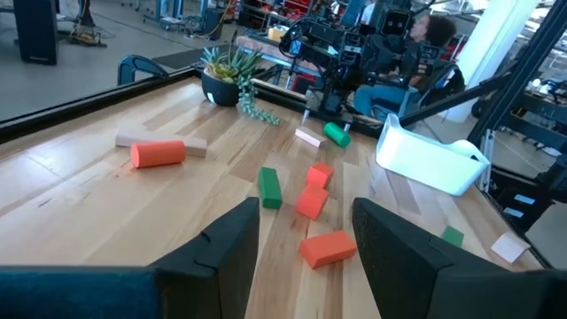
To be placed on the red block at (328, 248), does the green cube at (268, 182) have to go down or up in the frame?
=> down
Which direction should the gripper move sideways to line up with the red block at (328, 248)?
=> right
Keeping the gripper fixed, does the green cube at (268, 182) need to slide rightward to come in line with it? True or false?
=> true
